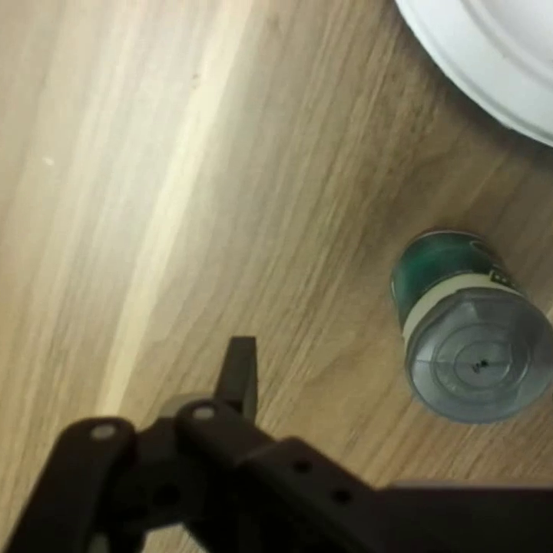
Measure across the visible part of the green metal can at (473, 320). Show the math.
True span ≈ 4.2 cm
Edge pixels: (407, 372), (517, 286)
Span in the image = sqrt((517 - 407)^2 + (372 - 286)^2) = 140 px
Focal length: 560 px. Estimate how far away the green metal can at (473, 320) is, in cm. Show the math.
Depth = focal length * true span / span in the image = 560 * 4.2 / 140 = 16.8 cm
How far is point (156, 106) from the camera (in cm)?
21.0
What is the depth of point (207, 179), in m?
0.220
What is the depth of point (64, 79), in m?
0.209
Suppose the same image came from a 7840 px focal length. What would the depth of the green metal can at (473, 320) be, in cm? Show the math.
Depth = focal length * true span / span in the image = 7840 * 4.2 / 140 = 235.2 cm
